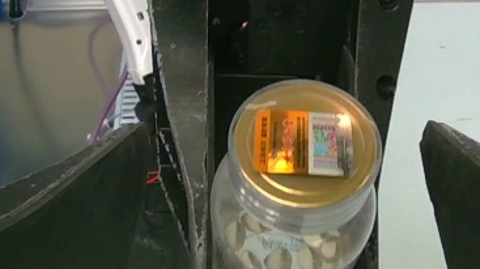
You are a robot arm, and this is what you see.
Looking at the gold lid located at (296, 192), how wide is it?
I'd estimate 4.0 centimeters.

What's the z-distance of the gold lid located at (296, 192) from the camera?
Maybe 12.8 centimeters.

